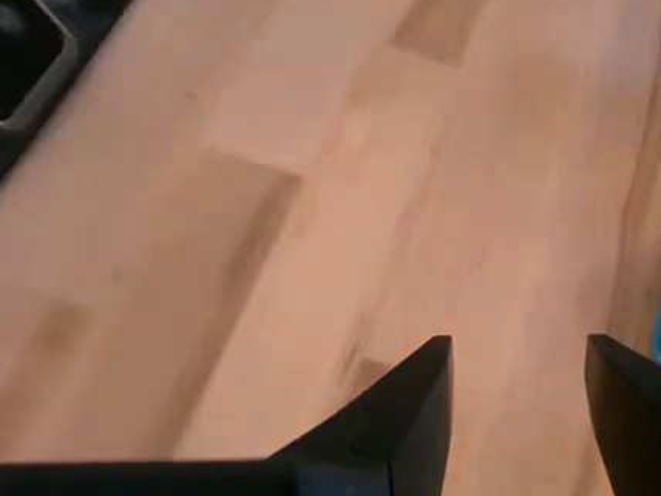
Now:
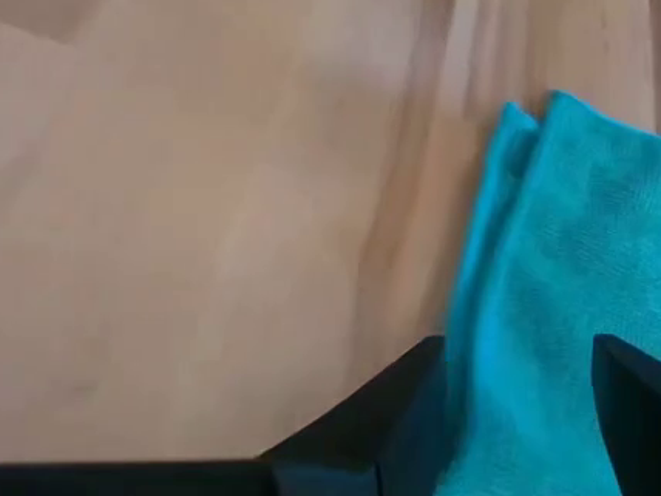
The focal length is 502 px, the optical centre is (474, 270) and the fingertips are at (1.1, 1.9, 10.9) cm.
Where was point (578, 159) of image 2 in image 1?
out of view
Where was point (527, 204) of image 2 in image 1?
out of view
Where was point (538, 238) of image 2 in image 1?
out of view
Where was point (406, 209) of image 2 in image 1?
[653, 177]
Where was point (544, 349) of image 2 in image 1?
out of view
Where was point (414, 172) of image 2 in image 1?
[658, 150]
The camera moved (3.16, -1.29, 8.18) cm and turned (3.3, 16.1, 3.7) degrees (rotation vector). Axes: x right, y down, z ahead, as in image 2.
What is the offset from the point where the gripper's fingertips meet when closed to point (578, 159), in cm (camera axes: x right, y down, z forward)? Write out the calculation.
In image 1: out of view, so can't triangulate
Depth: about 17.2 cm
Right of the camera = (x - centre x) * depth / focal length = (578 - 474) * 17.2 / 502 = 3.6 cm
Down from the camera = (y - centre y) * depth / focal length = (159 - 270) * 17.2 / 502 = -3.8 cm
Offset = (right, down, depth) - fingertips = (3.6, -3.8, 17.2) - (1.1, 1.9, 10.9) = (2.5, -5.7, 6.3) cm
Between the fingers? no
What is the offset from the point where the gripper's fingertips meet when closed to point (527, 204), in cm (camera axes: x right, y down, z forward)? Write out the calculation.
In image 1: out of view, so can't triangulate
Depth: about 15.7 cm
Right of the camera = (x - centre x) * depth / focal length = (527 - 474) * 15.7 / 502 = 1.7 cm
Down from the camera = (y - centre y) * depth / focal length = (204 - 270) * 15.7 / 502 = -2.1 cm
Offset = (right, down, depth) - fingertips = (1.7, -2.1, 15.7) - (1.1, 1.9, 10.9) = (0.6, -4.0, 4.8) cm
Between the fingers? no
